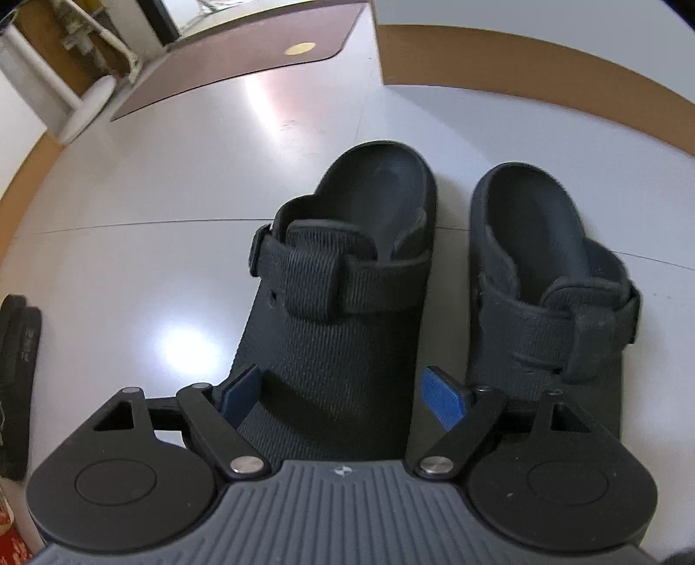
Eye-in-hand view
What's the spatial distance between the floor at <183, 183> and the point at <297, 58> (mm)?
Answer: About 299 mm apart.
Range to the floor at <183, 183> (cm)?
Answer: Around 34.6 cm.
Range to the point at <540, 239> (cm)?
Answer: It's about 20.4 cm away.
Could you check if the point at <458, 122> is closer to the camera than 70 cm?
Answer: yes
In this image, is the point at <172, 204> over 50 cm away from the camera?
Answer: no
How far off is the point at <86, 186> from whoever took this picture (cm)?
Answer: Maybe 43.3 cm.
